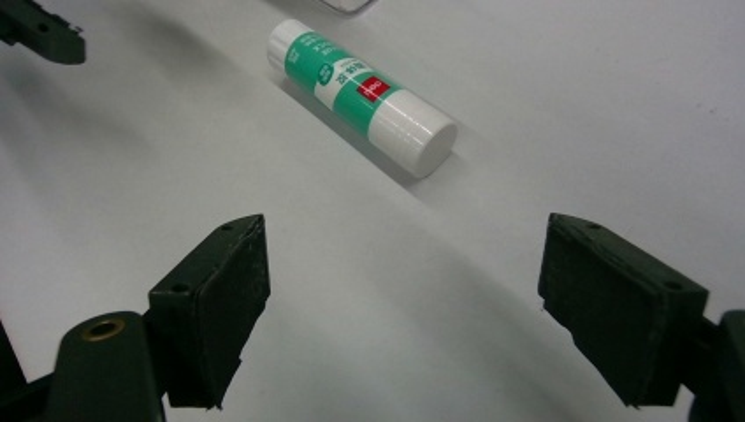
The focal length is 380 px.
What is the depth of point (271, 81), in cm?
19.4
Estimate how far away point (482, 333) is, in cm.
13.1
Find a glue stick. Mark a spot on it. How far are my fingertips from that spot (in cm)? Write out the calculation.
Where the fingertips would meet: at (401, 240), depth ~ 11.2 cm
Glue stick: at (405, 127), depth ~ 14.4 cm
Forward = object depth - fingertip depth = 14.4 - 11.2 = 3.2 cm
Right of the fingertips ~ 0.4 cm
Down from the fingertips ~ -4.0 cm
Straight-line distance = sqrt(forward**2 + right**2 + down**2) = sqrt(3.2**2 + 0.4**2 + (-4.0)**2) = 5.1 cm
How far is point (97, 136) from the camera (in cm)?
19.6
